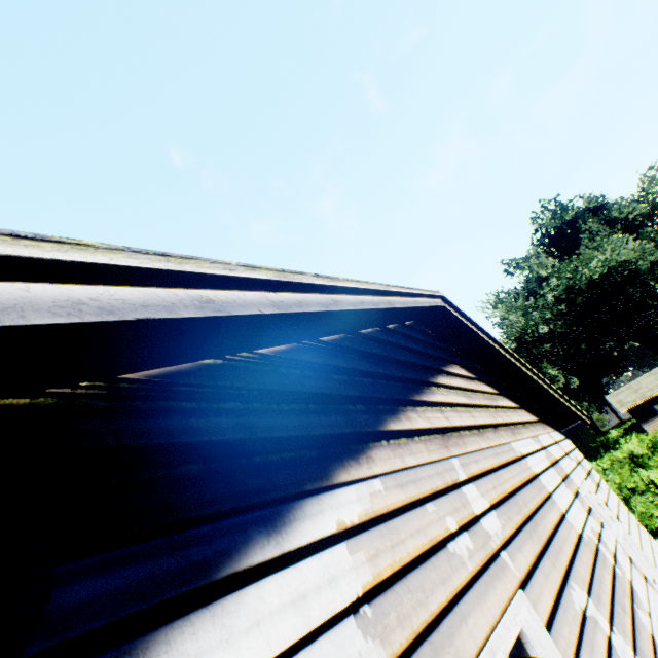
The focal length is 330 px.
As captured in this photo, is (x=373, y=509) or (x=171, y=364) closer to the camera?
(x=171, y=364)

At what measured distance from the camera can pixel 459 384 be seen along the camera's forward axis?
15.4 feet

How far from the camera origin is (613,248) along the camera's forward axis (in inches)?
1927

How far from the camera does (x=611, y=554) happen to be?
4.16 m

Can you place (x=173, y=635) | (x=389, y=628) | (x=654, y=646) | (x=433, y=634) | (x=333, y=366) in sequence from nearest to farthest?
(x=173, y=635), (x=389, y=628), (x=433, y=634), (x=333, y=366), (x=654, y=646)

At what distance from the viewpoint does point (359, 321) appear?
3.14 meters

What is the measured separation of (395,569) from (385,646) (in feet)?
1.11

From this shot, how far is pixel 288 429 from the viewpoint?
1.81 m

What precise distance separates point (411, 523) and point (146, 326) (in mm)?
1858

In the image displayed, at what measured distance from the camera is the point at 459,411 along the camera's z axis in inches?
153

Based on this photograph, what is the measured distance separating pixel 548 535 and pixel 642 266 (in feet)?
194

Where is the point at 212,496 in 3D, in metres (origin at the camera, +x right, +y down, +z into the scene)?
(-0.46, 0.65, 1.29)

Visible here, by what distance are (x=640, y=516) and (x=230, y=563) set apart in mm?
18715

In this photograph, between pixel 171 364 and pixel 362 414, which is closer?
pixel 171 364

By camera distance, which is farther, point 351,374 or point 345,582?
point 351,374

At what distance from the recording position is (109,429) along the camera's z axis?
120 cm

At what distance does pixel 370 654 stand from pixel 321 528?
18.3 inches

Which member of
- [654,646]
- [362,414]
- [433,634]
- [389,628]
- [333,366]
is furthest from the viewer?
[654,646]

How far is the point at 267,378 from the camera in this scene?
198cm

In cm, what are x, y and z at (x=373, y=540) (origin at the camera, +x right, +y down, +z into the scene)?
(23, 109, 169)

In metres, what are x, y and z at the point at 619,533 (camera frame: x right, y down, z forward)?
(4.53, 3.18, 5.13)

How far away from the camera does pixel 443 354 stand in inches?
206

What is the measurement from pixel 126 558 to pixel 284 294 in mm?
1166
